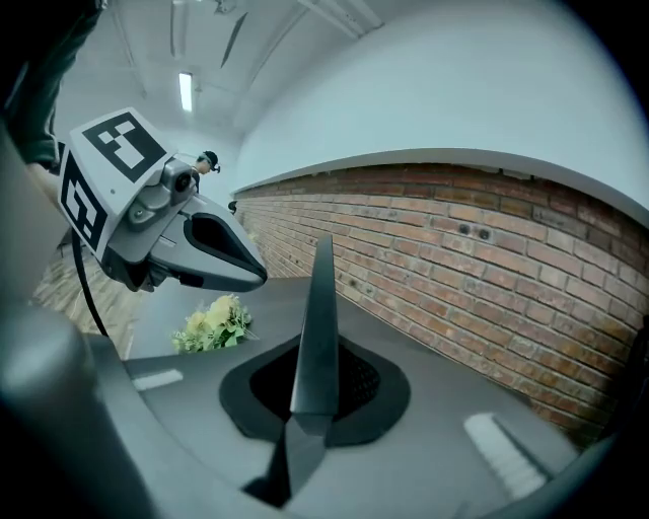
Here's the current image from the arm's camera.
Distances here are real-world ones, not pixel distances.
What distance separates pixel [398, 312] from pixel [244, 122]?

My estimate is 452.8 centimetres.

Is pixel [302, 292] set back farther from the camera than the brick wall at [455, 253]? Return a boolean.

True

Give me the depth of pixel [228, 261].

Estimated at 12.6 centimetres.

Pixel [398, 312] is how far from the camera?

Close to 56.4 centimetres.

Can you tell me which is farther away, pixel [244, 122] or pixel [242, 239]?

Pixel [244, 122] is farther.

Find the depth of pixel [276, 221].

It's roughly 145.3 centimetres from the lens.

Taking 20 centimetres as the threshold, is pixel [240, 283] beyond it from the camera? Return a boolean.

False

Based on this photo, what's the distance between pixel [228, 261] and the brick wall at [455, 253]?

Around 62.6 centimetres.

